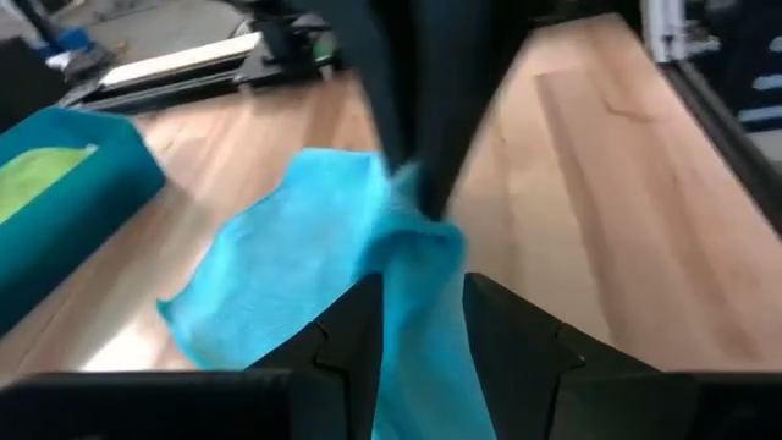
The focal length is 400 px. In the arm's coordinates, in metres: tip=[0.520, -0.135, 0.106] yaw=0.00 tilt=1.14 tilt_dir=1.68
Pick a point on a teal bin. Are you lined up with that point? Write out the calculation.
Teal bin: at (66, 221)
Spot straight below the gripper: (476, 426)
Error right in the image ~ -0.311 m
Error up in the image ~ 0.170 m
Image right, in the arm's axes = (cos(yaw), sin(yaw)) = (cos(0.00), sin(0.00)) = (1.000, 0.000)
Image up, in the arm's axes = (-sin(yaw), cos(yaw)) = (0.000, 1.000)
Move = error right * image right + error up * image up = -0.311 * (1.000, 0.000) + 0.170 * (0.000, 1.000) = (-0.311, 0.170) m
Goal = tip + move = (0.520, -0.135) + (-0.311, 0.170) = (0.209, 0.035) m
Distance to move = sqrt((-0.311)**2 + 0.170**2) = 0.354 m
Lined up (within 0.02 m)? 0.354 >= 0.02, so no
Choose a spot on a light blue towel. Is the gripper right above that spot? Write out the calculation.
Light blue towel: at (337, 227)
Spot straight below the gripper: (476, 426)
Error right in the image ~ -0.081 m
Error up in the image ~ 0.143 m
Image right, in the arm's axes = (cos(yaw), sin(yaw)) = (cos(0.00), sin(0.00)) = (1.000, 0.000)
Image up, in the arm's axes = (-sin(yaw), cos(yaw)) = (0.000, 1.000)
Move = error right * image right + error up * image up = -0.081 * (1.000, 0.000) + 0.143 * (0.000, 1.000) = (-0.081, 0.143) m
Goal = tip + move = (0.520, -0.135) + (-0.081, 0.143) = (0.439, 0.008) m
Distance to move = sqrt((-0.081)**2 + 0.143**2) = 0.164 m
Lined up (within 0.02 m)? 0.164 >= 0.02, so no
